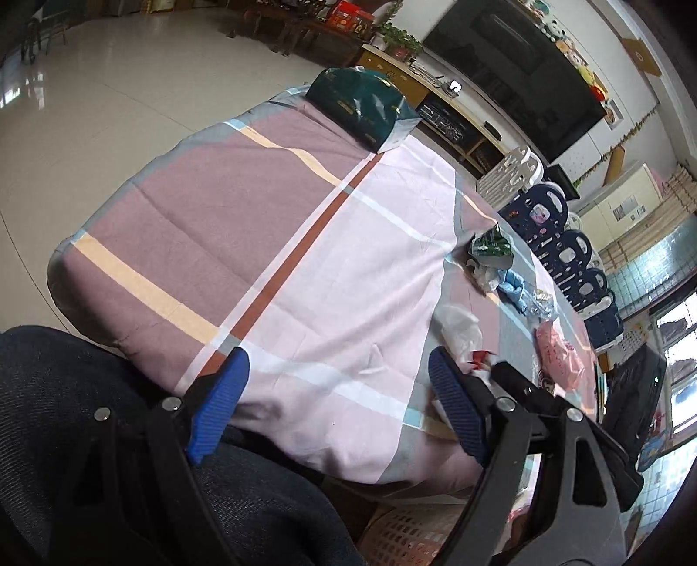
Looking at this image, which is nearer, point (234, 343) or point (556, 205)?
point (234, 343)

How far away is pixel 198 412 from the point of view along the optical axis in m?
0.07

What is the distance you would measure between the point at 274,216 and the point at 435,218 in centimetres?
22.8

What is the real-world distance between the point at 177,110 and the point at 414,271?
1.38 metres

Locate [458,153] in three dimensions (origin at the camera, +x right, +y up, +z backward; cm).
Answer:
(106.4, 111.7, -200.5)

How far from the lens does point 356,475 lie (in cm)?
15.3

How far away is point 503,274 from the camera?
0.983 feet

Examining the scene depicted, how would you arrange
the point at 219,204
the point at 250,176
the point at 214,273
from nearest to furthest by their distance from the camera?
the point at 214,273, the point at 219,204, the point at 250,176

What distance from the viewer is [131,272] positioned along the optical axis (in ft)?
0.46

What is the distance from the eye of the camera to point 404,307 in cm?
23.6

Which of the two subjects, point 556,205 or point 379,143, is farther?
point 556,205

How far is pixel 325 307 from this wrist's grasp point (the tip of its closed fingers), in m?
0.07

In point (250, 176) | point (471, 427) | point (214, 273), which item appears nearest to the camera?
point (471, 427)

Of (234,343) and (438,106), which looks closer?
(234,343)

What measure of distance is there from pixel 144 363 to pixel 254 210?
145mm

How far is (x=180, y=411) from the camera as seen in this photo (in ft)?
0.21

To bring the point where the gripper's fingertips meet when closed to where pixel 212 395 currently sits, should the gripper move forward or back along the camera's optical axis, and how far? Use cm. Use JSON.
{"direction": "back", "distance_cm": 5.5}

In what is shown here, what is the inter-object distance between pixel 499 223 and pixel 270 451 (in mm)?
553

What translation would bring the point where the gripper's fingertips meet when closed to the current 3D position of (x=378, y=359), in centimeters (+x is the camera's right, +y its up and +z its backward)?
(3.2, -2.6, -6.7)

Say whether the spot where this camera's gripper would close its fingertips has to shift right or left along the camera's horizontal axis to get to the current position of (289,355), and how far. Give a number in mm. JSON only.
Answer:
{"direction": "left", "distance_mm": 32}

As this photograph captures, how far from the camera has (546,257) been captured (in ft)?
4.44

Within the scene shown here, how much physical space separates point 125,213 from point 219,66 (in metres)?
1.91

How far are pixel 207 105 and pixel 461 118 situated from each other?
188.2cm

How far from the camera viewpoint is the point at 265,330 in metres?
0.17

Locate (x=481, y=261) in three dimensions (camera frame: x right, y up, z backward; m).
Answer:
(0.182, 0.023, -0.303)

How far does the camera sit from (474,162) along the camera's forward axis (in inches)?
76.83

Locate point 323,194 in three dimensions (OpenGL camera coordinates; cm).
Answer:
(-1.4, 8.5, -25.7)
